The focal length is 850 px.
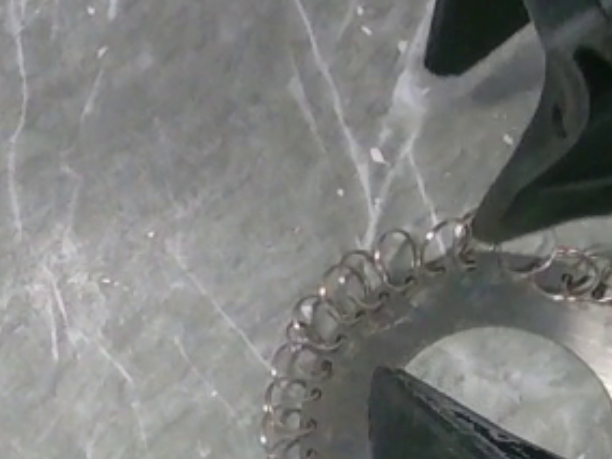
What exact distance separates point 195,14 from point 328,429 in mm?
182

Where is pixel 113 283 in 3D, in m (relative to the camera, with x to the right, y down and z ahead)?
(-0.080, 0.022, 0.344)

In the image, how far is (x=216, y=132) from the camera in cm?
35.2

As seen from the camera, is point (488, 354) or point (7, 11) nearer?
point (488, 354)

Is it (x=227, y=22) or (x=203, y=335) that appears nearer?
(x=203, y=335)

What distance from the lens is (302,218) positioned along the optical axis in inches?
13.49

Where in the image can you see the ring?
(559,335)

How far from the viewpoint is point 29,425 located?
1.102 ft

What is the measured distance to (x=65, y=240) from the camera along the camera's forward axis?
1.145 feet

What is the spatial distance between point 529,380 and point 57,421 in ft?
0.606

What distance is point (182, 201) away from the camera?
1.142 feet

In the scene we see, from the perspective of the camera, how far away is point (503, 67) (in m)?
0.347

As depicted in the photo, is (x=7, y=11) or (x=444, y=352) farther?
(x=7, y=11)

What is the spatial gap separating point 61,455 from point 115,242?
9.1cm

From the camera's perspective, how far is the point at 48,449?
333 millimetres

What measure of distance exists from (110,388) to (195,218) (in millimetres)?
78

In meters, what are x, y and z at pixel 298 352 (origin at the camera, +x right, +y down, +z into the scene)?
(-0.004, 0.048, 0.333)

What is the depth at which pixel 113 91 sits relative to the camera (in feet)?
1.179
